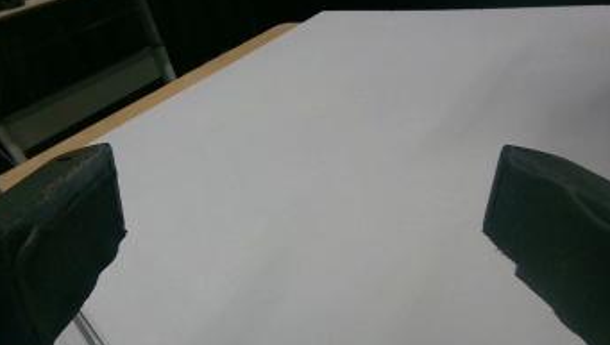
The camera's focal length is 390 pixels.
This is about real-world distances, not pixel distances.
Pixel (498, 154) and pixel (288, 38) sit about 39.0 cm from each other.
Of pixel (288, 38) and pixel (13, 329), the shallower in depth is pixel (13, 329).
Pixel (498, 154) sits 28.0 cm from the camera.
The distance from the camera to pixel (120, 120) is 49.5 cm.
